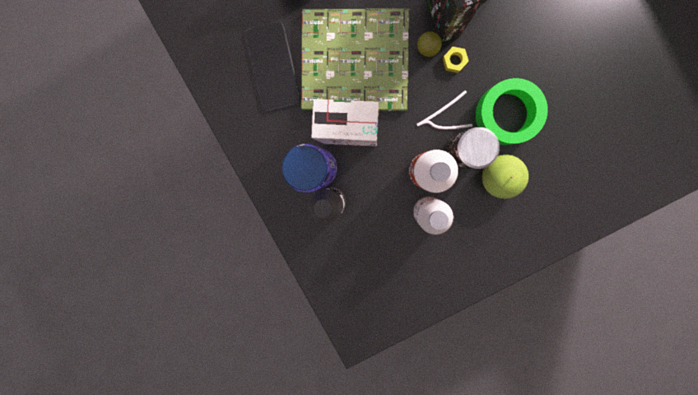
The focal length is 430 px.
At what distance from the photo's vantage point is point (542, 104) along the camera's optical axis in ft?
2.448

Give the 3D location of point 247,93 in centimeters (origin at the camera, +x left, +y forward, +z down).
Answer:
(19.6, 82.6, -20.1)

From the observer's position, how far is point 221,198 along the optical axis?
62.17 inches

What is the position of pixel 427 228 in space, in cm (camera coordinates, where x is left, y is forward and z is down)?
(-13.1, 71.6, 5.2)

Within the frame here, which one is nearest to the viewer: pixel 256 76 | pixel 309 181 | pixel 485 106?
pixel 309 181

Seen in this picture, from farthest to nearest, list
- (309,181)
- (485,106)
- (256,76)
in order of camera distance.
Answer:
(256,76)
(485,106)
(309,181)

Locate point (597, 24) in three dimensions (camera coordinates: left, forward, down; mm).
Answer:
(-451, 776, -314)

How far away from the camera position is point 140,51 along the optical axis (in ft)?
5.120

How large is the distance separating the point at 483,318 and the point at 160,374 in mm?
1233

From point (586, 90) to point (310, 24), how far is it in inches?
20.49

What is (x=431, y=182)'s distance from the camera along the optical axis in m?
0.673

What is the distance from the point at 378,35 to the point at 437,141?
22.3 cm

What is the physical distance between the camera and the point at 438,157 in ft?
2.209

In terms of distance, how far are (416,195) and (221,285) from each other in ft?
3.422

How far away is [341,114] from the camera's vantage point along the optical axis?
0.656m

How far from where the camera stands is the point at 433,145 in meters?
0.810

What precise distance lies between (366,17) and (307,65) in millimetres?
138

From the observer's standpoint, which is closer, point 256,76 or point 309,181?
point 309,181

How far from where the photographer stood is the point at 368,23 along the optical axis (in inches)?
30.77

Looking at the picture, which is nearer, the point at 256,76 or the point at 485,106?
the point at 485,106

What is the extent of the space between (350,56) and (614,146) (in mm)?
514

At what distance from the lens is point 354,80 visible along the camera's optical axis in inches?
31.11
